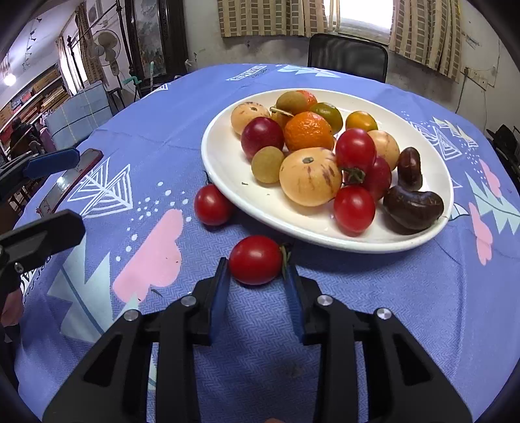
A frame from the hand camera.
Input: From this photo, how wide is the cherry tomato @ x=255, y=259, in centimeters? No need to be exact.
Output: 3
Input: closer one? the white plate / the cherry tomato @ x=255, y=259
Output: cherry tomato
